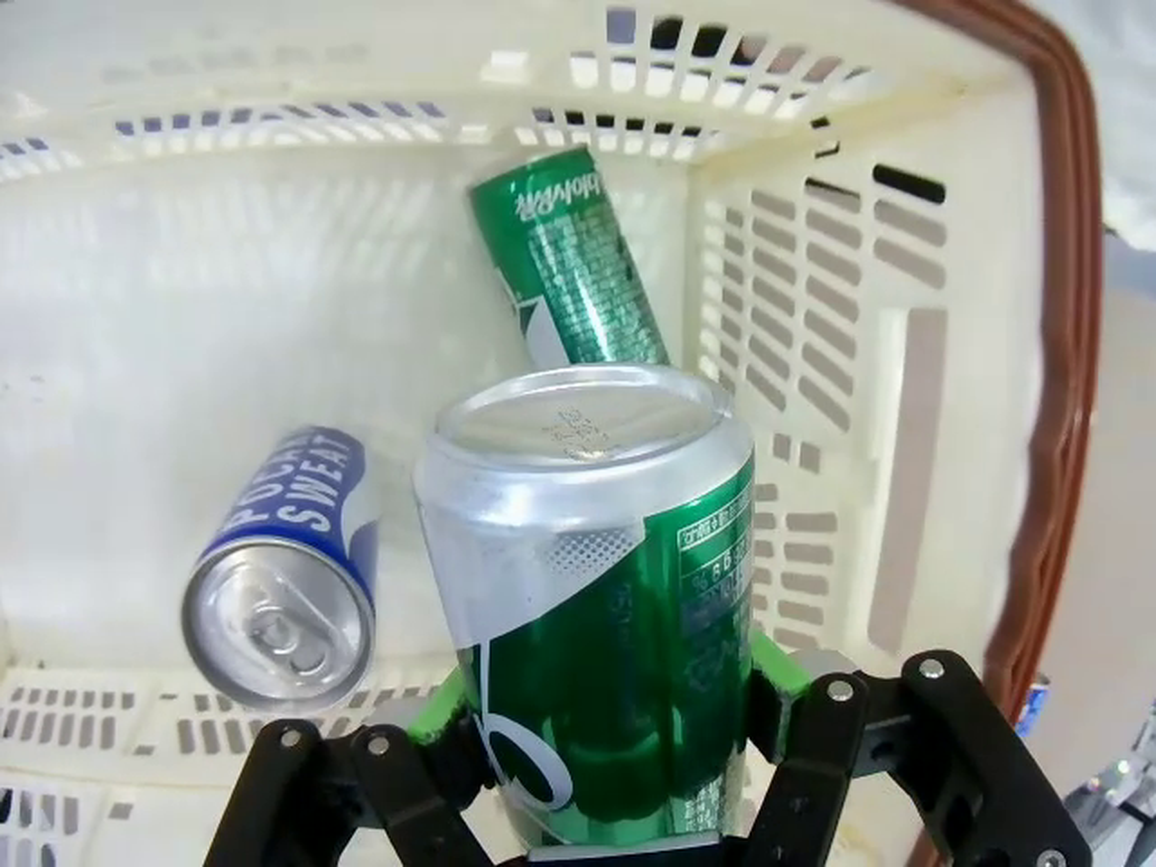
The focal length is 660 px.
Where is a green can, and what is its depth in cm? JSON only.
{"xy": [548, 221], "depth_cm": 22.8}
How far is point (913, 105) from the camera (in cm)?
14.7
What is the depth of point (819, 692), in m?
0.105
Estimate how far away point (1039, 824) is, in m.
0.062
